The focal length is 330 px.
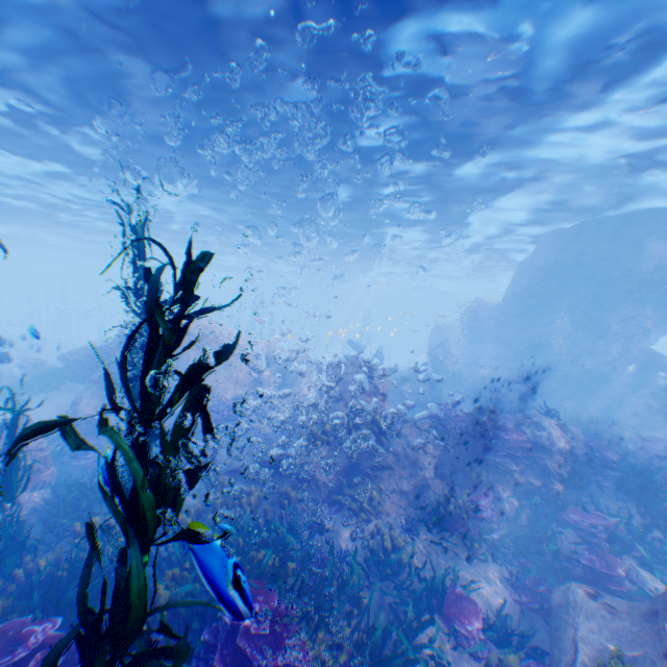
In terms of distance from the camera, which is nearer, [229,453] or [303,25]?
[303,25]

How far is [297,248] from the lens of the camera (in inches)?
1305

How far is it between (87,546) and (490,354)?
81.5 feet

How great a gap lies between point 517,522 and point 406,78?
12.6 metres

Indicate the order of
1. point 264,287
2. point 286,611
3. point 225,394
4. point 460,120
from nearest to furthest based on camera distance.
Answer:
1. point 286,611
2. point 460,120
3. point 225,394
4. point 264,287

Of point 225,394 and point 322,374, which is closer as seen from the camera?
point 225,394

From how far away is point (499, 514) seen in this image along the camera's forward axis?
28.8 feet

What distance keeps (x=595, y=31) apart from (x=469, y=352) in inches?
815

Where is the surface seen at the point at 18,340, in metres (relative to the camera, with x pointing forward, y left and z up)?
(32.09, 30.34, -0.65)

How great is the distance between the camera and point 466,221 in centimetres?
2136

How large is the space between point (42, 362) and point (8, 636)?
66.2 ft

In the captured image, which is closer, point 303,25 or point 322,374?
point 303,25

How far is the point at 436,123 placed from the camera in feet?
37.4

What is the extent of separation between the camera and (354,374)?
37.3 feet

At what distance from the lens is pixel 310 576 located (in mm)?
6742

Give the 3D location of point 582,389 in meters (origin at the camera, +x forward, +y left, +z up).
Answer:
(19.47, -14.51, -3.25)

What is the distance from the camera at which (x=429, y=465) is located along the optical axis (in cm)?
945

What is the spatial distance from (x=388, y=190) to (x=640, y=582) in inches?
660

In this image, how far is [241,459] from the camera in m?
9.83

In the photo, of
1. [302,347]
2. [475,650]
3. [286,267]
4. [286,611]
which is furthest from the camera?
[286,267]

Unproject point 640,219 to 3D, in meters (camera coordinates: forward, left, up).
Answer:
(17.55, -16.15, 6.00)

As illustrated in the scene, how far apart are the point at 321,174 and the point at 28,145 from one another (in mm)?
13338

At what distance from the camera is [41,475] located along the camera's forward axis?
1088 centimetres
